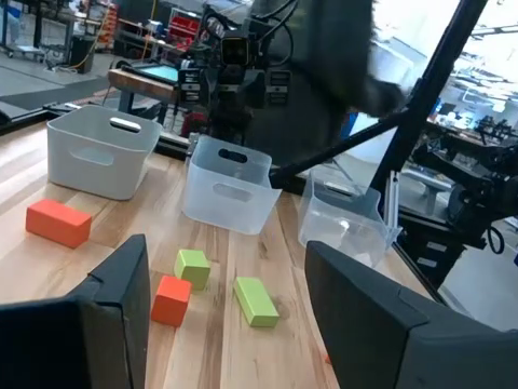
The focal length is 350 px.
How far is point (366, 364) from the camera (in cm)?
6.8
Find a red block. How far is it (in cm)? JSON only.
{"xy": [55, 222], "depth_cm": 37.1}
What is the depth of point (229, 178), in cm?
48.8
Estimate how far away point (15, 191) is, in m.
0.446
